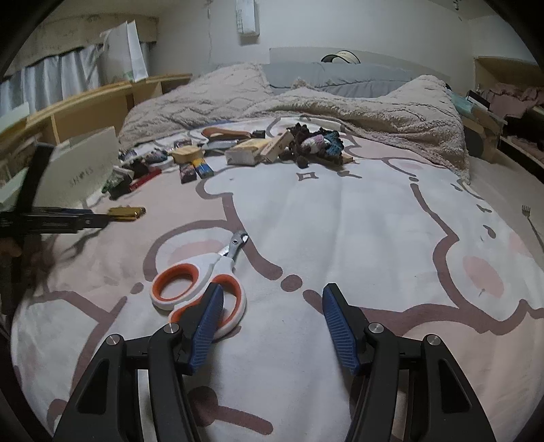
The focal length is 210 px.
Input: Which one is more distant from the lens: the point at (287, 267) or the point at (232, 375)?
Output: point at (287, 267)
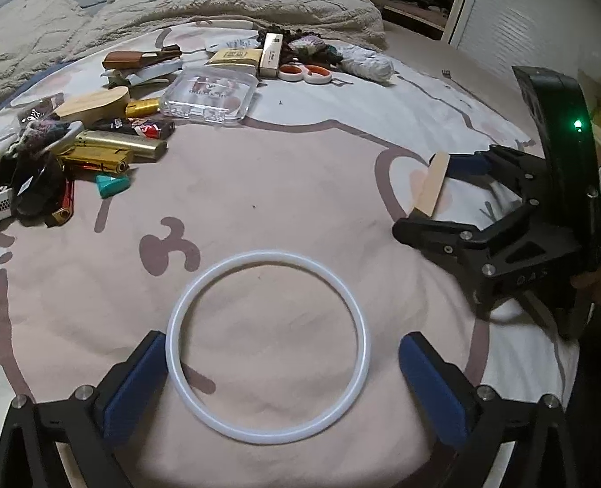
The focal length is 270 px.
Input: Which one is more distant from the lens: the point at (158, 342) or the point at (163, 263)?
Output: point at (163, 263)
